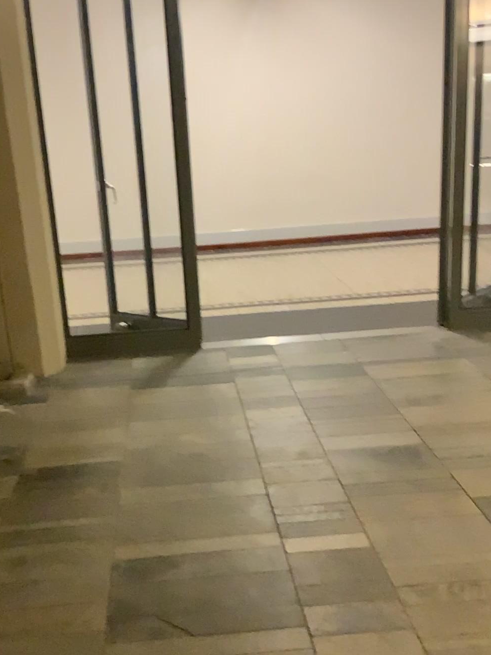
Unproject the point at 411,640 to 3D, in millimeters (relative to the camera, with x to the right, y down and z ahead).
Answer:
(466, 880, 2256)

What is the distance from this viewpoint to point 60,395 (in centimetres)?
439

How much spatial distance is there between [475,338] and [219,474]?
89.9 inches

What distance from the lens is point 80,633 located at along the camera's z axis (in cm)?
233

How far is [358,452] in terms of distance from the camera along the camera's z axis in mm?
3493

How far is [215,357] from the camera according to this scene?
15.9 feet

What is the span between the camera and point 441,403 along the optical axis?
3984mm

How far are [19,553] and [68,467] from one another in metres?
0.72

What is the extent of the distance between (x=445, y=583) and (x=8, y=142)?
3.30 metres

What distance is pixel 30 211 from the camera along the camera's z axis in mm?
4697

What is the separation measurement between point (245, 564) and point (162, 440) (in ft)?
3.76

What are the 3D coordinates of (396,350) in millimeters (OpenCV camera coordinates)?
(897, 138, 4824)

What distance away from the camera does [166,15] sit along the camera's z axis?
15.4 feet

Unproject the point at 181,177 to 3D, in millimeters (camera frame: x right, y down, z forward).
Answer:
(-393, -921, 4926)

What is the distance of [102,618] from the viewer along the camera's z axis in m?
2.40

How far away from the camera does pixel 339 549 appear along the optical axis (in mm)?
2739
